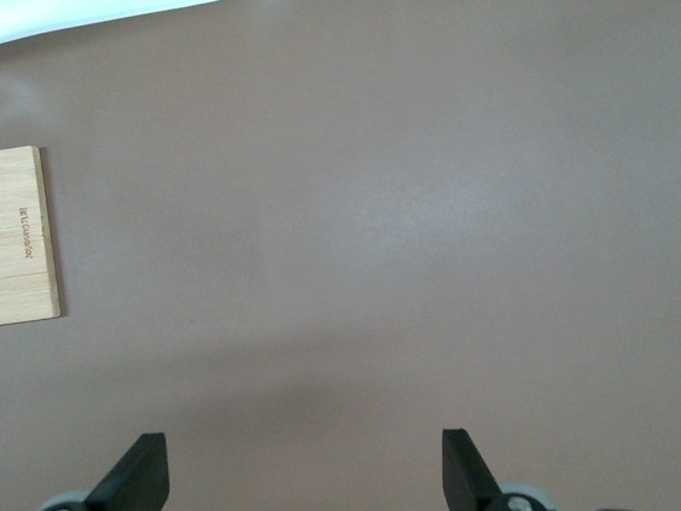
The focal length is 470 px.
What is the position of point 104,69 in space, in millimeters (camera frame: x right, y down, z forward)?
(-330, -260, 654)

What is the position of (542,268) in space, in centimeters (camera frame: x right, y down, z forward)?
(26.7, 1.8, 61.6)

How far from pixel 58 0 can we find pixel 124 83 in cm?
15.5

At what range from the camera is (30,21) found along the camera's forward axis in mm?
662

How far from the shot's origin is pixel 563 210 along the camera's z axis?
61.7 cm

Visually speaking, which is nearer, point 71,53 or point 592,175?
point 592,175

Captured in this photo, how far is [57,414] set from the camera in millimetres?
643

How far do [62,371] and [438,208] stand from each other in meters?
0.57

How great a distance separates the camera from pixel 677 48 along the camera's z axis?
0.61 m

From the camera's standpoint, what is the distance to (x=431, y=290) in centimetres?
62.2

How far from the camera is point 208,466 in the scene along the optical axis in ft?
2.07

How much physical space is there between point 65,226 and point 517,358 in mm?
645

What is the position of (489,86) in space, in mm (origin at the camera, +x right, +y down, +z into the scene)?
(199, -225, 626)

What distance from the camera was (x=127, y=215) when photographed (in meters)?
0.65

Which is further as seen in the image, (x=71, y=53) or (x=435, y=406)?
(x=71, y=53)

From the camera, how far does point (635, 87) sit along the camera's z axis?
616 mm

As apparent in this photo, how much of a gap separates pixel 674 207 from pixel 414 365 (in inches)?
15.68

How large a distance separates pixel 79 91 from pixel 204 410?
0.48m

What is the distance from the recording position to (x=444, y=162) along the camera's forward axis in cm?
62.6

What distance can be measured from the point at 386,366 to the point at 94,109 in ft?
1.77
